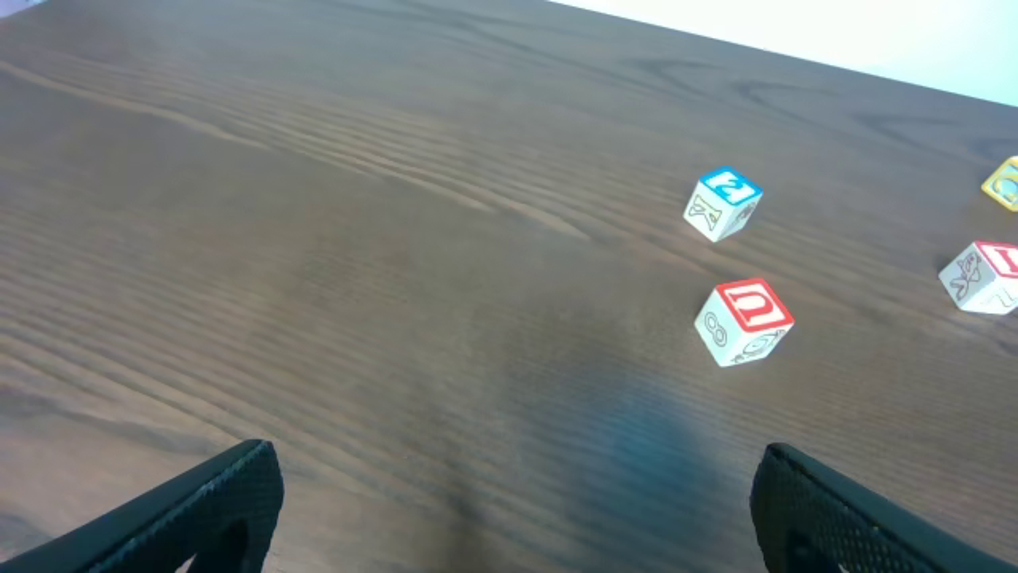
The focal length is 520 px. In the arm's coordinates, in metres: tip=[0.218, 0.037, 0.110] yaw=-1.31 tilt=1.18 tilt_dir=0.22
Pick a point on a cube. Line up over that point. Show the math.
Cube: pixel (743, 319)
Where the gripper would land: below the image
Gap right in the image ≈ 0.120 m
Gap up in the image ≈ 0.114 m
Image right, in the arm's axes = (cos(yaw), sin(yaw)) = (cos(-1.31), sin(-1.31)) = (0.258, -0.966)
Image up, in the arm's axes = (-sin(yaw), cos(yaw)) = (0.966, 0.258)
Move = gap right · image right + gap up · image up = 0.120 · (0.258, -0.966) + 0.114 · (0.966, 0.258) = (0.141, -0.087) m
Target = tip + move = (0.218, 0.037) + (0.141, -0.087) = (0.359, -0.050) m
Distance to move = √(0.141² + (-0.087)²) = 0.166 m
Already lined up (within 0.02 m)? 0.166 ≥ 0.02, so no
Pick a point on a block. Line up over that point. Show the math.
Block: pixel (726, 193)
Where the gripper would land: below the image
Gap right in the image ≈ 0.138 m
Gap up in the image ≈ 0.210 m
Image right, in the arm's axes = (cos(yaw), sin(yaw)) = (cos(-1.31), sin(-1.31)) = (0.258, -0.966)
Image up, in the arm's axes = (-sin(yaw), cos(yaw)) = (0.966, 0.258)
Move = gap right · image right + gap up · image up = 0.138 · (0.258, -0.966) + 0.210 · (0.966, 0.258) = (0.238, -0.079) m
Target = tip + move = (0.218, 0.037) + (0.238, -0.079) = (0.456, -0.042) m
Distance to move = √(0.238² + (-0.079)²) = 0.251 m
Already lined up (within 0.02 m)? 0.251 ≥ 0.02, so no
